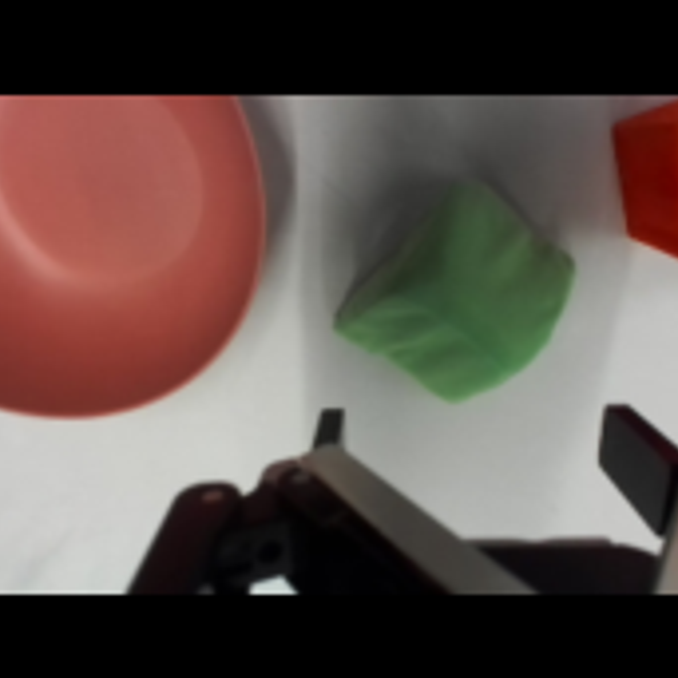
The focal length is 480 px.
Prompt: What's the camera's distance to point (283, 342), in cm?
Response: 25.1

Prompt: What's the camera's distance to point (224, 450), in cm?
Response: 27.6

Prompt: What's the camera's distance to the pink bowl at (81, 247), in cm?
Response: 23.3

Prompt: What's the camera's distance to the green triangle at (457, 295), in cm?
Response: 18.8

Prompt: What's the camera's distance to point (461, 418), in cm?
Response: 26.2

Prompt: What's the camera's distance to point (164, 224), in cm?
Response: 22.8

